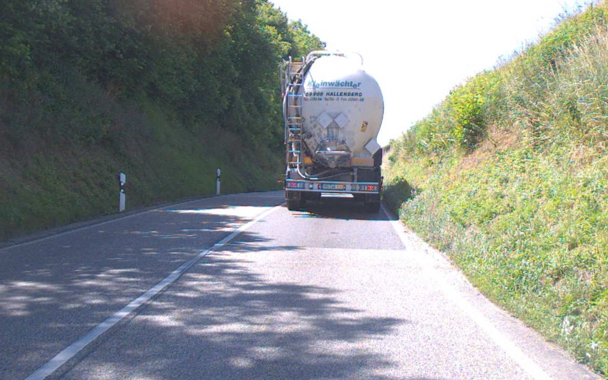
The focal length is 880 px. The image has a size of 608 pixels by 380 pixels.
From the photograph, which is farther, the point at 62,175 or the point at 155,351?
the point at 62,175

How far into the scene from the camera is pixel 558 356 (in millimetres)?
6553

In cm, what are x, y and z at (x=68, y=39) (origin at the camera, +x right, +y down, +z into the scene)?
(-674, -412, 2531)

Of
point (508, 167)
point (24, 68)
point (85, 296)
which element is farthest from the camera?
point (24, 68)

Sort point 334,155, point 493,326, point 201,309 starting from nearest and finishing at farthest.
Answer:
point 493,326 → point 201,309 → point 334,155

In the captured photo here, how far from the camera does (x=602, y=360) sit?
6.12 metres

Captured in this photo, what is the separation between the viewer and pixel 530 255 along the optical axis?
9693mm

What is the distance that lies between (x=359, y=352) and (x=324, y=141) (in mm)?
14348

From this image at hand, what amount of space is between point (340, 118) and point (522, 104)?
7.77 m

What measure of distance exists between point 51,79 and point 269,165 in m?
43.3

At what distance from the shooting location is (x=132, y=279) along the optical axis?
1032cm

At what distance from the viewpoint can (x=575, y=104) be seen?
1167cm

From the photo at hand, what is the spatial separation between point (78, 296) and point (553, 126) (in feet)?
24.9

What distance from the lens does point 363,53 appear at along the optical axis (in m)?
21.5

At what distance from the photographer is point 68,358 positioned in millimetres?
6298

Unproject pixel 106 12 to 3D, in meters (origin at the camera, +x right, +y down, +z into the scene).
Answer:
(-6.38, -5.47, 28.39)

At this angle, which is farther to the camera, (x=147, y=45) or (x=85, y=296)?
(x=147, y=45)

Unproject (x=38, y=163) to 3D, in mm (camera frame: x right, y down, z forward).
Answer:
(-6248, -597, 20898)

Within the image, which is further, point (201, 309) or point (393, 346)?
point (201, 309)

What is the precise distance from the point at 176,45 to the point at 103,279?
95.1 feet

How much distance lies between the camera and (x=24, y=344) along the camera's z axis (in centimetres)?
680

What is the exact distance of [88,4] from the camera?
26.3 m

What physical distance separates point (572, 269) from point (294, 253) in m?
5.08
